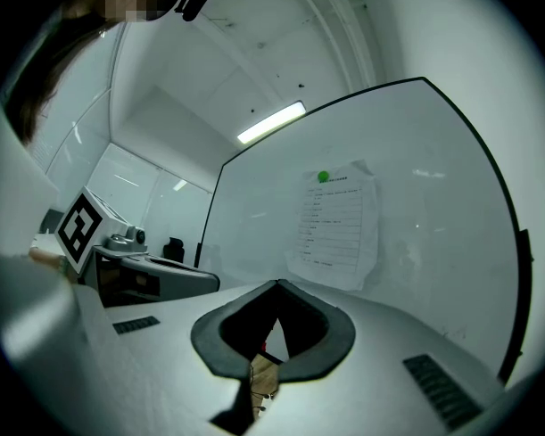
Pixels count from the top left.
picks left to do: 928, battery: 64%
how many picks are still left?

928 picks

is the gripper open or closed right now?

it looks open

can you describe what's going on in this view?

it's a fisheye view of a pale indoor room, with a big whiteboard taking up much of the right side and a sheet with writing stuck to it. on the left there's a white box with a black and white square marker on it, and part of a person's head shows at the top left corner. the gripper's own parts fill the bottom of the view.

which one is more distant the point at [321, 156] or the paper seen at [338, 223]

the point at [321, 156]

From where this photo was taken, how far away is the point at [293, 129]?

about 526 mm

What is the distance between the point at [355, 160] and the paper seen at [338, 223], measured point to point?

about 178 mm

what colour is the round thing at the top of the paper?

it's green.

